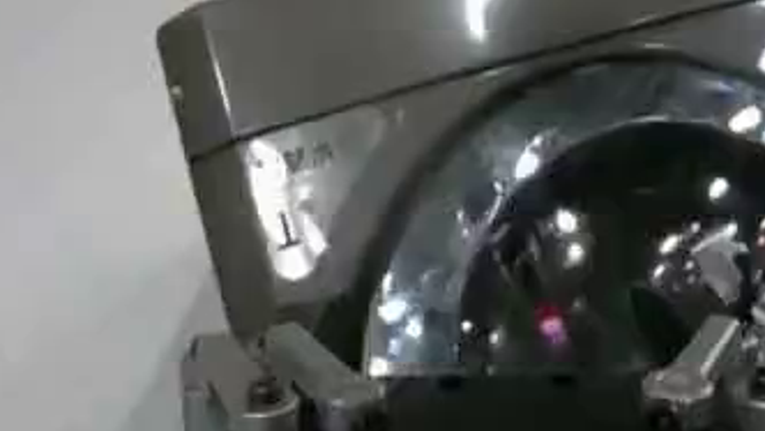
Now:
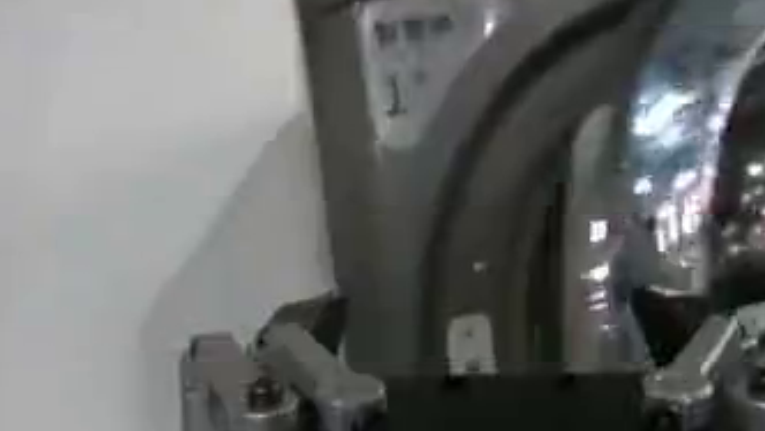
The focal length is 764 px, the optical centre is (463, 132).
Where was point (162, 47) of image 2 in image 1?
[90, 189]
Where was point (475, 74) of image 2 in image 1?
[366, 193]
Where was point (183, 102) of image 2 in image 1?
[118, 241]
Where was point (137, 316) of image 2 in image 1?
out of view
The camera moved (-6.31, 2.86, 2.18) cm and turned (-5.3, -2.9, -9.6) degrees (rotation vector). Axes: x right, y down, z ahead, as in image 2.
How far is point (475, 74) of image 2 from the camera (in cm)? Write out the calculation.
Match in image 1: (366, 193)
Lens distortion: small
With the camera's turn undone = (366, 193) rotated by (5.3, 2.9, 9.6) degrees = (402, 109)
Shift in x = 402 − 475 = -73 px
Pixels from centre = 402 − 463 = -61 px
Depth = (focal length × move right − pixels from centre × move ahead) ÷ shift = (764 × (-6.31) − (-61) × 2.18) ÷ (-73) = (-4820.84 − (-132.98)) ÷ (-73) = -4687.86 ÷ (-73) = 64.2 cm
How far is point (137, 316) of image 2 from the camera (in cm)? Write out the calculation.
Match in image 1: out of view, so can't triangulate
Depth ≈ 147.7 cm
